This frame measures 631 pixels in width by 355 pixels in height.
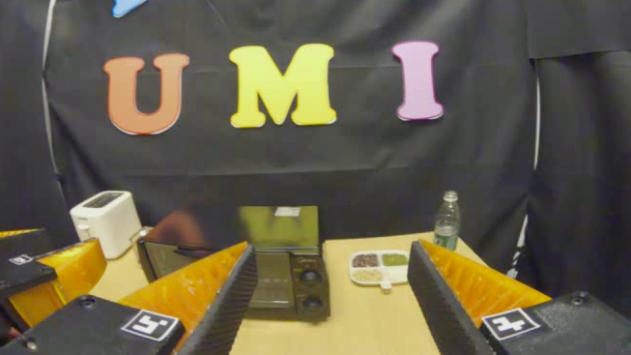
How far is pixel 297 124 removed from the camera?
3.338 ft

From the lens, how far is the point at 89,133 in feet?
2.843

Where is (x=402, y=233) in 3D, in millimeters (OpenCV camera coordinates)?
(306, 236, 1066)

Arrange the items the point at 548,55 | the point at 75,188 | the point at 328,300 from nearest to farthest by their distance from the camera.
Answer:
the point at 328,300
the point at 548,55
the point at 75,188

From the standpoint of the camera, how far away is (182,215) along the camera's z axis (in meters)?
0.652

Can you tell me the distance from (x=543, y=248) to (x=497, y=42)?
0.893m

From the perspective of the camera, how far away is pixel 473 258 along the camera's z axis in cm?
70.1

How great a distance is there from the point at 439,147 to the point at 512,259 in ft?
2.193

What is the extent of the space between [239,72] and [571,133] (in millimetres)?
1152

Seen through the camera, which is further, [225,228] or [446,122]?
[446,122]

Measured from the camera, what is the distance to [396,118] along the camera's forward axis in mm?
997

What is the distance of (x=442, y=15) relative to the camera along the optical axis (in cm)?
90.8

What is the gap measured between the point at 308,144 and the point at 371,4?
60.7 centimetres

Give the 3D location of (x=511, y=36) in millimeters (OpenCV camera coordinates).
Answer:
(755, -576, 887)

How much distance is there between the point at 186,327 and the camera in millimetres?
84

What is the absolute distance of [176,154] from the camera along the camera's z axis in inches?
38.46

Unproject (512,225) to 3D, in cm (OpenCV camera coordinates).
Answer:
(76.2, 25.1, 103.0)

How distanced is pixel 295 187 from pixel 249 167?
169mm

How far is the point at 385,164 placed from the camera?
1020 millimetres

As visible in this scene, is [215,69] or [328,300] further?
[215,69]

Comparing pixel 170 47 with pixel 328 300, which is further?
pixel 170 47

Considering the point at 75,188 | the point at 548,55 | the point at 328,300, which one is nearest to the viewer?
the point at 328,300

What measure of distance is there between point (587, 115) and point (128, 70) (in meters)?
1.523
